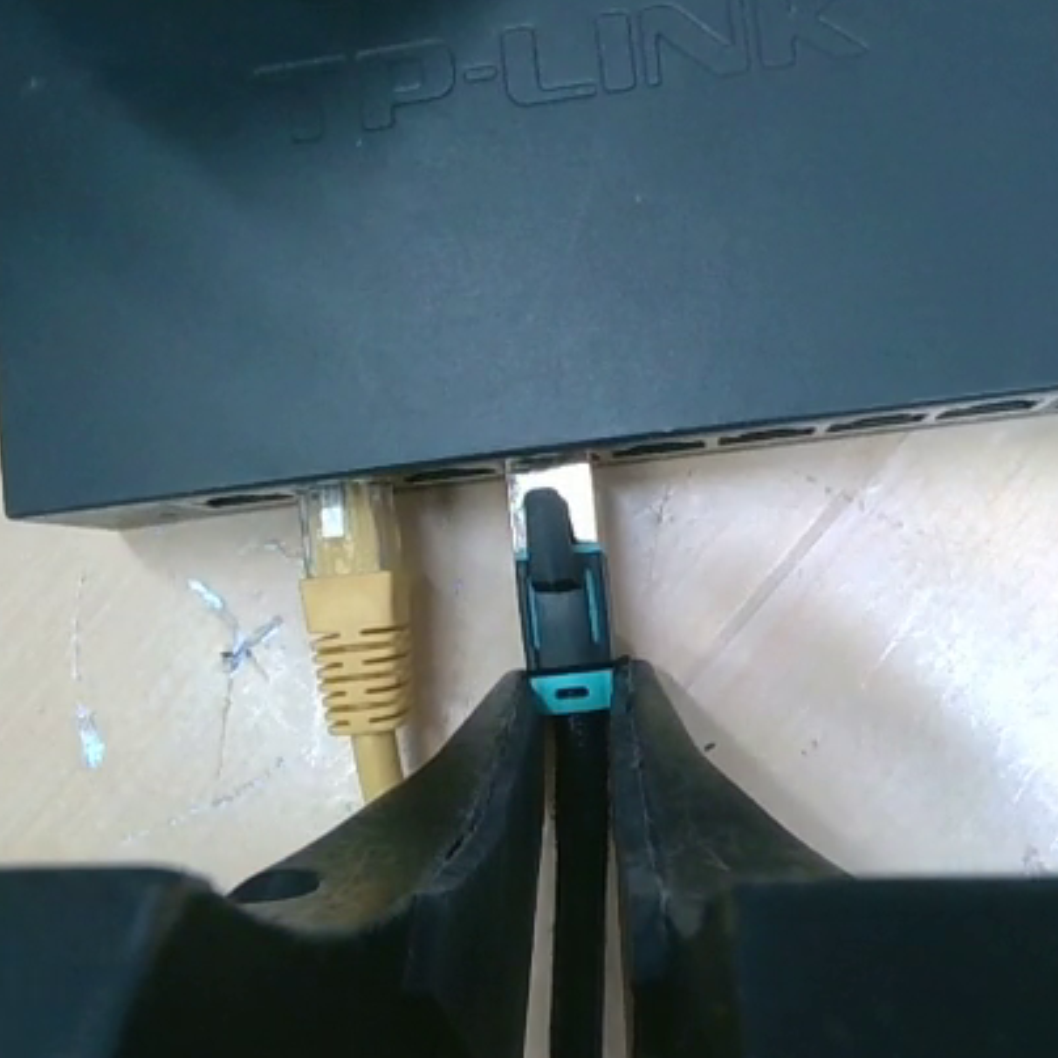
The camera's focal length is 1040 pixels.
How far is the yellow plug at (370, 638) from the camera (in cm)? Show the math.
Actual size ≈ 1.3 cm
Endpoints: (312, 647), (410, 632)
Size in the image = sqrt((410 - 312)^2 + (647 - 632)^2) = 99 px
Depth = focal length * actual size / size in the image = 1040 * 1.3 / 99 = 13.7 cm
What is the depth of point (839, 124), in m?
0.124
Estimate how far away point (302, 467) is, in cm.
13.0
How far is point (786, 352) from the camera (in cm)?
12.4
